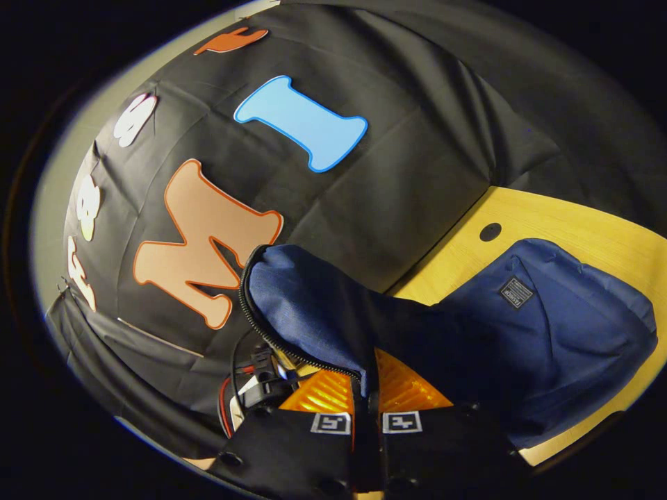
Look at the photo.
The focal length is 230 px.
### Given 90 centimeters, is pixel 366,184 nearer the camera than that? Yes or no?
yes

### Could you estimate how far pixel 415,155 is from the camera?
42.3 centimeters

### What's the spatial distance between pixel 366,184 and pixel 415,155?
13.7 centimeters

